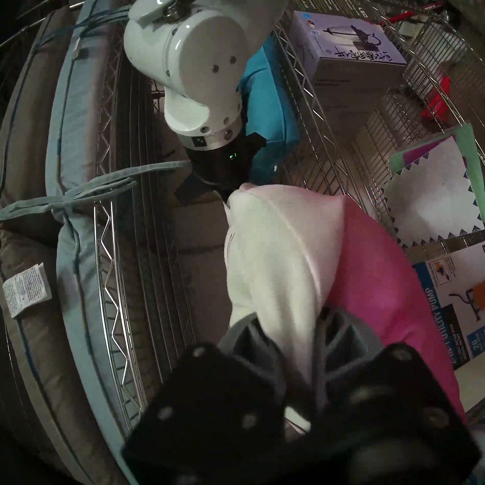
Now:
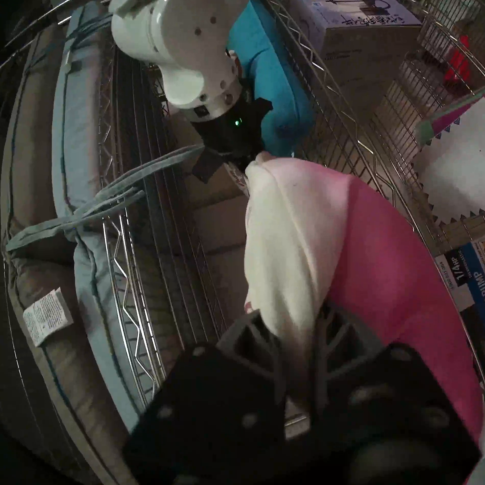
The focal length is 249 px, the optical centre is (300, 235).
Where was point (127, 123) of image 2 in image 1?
[122, 115]
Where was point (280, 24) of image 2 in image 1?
[279, 47]
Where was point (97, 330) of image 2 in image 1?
[74, 307]
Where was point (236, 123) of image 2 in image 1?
moved
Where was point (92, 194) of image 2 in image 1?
[85, 178]
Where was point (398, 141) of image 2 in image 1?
[373, 167]
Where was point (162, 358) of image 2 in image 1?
[133, 341]
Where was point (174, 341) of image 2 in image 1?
[143, 328]
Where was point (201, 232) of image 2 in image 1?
[175, 231]
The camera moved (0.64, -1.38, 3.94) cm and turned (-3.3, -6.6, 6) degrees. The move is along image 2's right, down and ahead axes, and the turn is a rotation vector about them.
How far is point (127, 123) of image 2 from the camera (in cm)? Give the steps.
In image 1: (122, 115)
Lens distortion: too large to triangulate
Depth by eye ≈ 45.8 cm
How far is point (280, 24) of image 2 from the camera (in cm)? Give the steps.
In image 1: (279, 47)
Lens distortion: too large to triangulate
Depth by eye ≈ 45.4 cm
